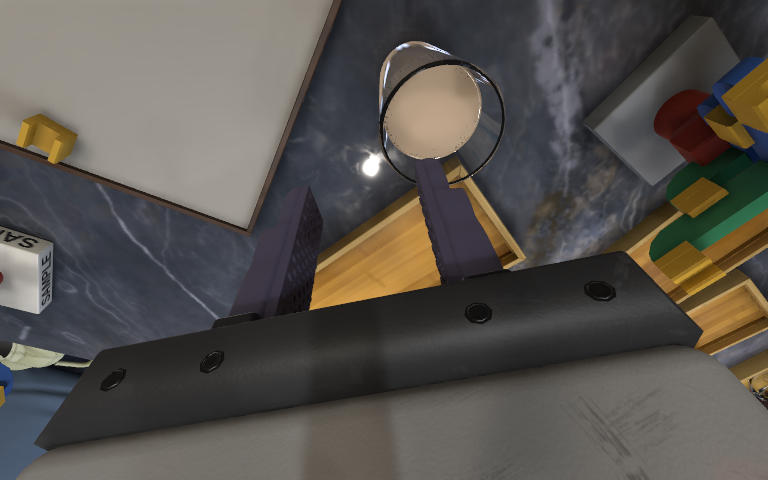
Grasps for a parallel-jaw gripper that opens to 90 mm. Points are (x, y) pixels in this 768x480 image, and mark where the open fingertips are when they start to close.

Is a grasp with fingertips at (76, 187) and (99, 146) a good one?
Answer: No

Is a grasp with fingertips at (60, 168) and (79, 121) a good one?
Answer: Yes

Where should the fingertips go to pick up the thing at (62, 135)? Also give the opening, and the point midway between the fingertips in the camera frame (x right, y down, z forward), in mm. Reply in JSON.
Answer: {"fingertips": [[18, 118], [85, 154]], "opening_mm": 52, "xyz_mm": [-302, -94, 309]}

